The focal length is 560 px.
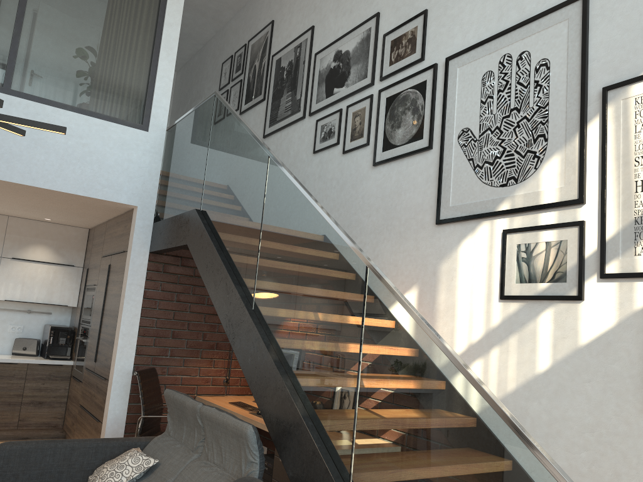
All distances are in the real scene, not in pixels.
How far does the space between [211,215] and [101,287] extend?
2315mm

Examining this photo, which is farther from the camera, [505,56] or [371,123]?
[371,123]

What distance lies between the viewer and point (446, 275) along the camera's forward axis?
3586mm

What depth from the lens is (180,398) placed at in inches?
135

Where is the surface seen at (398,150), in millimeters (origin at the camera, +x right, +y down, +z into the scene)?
(577, -681, 4179)

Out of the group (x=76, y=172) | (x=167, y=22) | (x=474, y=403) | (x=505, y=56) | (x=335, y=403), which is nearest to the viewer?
(x=474, y=403)

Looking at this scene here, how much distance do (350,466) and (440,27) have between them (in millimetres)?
3113

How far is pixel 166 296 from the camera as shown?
16.7ft

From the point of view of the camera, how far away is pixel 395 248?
405cm

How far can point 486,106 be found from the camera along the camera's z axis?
351 cm

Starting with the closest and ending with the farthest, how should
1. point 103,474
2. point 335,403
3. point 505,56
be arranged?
point 335,403 → point 103,474 → point 505,56

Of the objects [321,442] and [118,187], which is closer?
[321,442]

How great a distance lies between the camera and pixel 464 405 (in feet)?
6.06

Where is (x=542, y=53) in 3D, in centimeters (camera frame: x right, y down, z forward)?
(128, -109, 322)

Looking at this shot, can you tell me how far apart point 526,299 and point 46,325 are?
18.3 feet

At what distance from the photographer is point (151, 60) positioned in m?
5.23

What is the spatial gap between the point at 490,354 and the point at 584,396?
594 mm

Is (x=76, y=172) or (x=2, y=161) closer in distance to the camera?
(x=2, y=161)

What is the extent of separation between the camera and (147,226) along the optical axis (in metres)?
5.04

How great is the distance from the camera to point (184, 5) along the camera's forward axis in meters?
7.53

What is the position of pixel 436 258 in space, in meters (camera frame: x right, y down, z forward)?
(0.76, 0.11, 3.69)

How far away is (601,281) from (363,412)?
138 cm

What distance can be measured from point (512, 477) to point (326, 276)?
126cm
